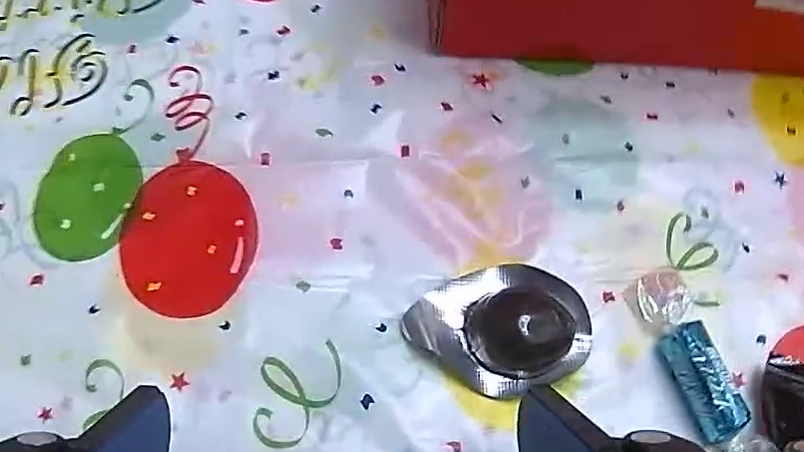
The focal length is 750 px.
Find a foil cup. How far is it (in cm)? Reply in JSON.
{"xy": [499, 332], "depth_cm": 19.3}
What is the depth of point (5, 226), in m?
0.214
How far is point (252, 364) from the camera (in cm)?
19.5
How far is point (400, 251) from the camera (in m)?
0.209
